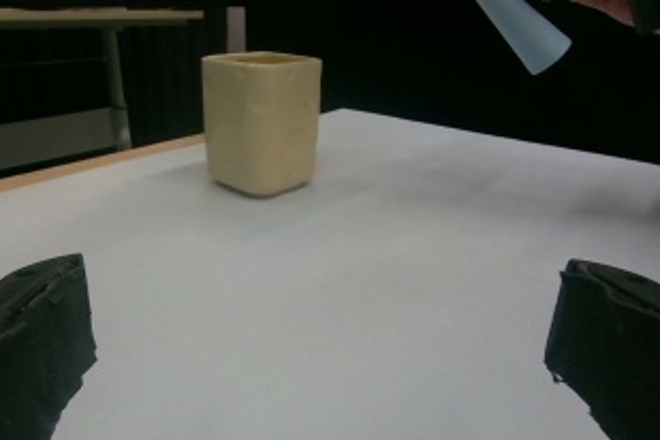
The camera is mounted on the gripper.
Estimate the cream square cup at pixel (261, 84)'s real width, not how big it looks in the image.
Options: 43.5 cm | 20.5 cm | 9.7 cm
9.7 cm
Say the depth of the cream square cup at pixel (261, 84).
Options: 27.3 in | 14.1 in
14.1 in
